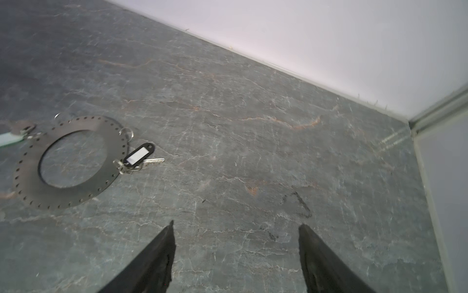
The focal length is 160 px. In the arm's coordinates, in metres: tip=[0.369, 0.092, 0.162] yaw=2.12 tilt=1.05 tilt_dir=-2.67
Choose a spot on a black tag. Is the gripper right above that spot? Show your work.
Black tag: at (139, 154)
Spot straight below the gripper: (221, 248)
Error right in the picture ≈ -0.139 m
Error up in the picture ≈ 0.116 m
Picture right, in the arm's axes = (cos(yaw), sin(yaw)) = (cos(2.12), sin(2.12)) = (-0.522, 0.853)
Picture up, in the arm's axes = (-sin(yaw), cos(yaw)) = (-0.853, -0.522)
Move = error right × picture right + error up × picture up = -0.139 × (-0.522, 0.853) + 0.116 × (-0.853, -0.522) = (-0.026, -0.179) m
New position = tip + move = (0.369, 0.092) + (-0.026, -0.179) = (0.343, -0.087) m
Distance to move = √((-0.026)² + (-0.179)²) = 0.181 m
Lined up (within 0.02 m)? 0.181 ≥ 0.02, so no
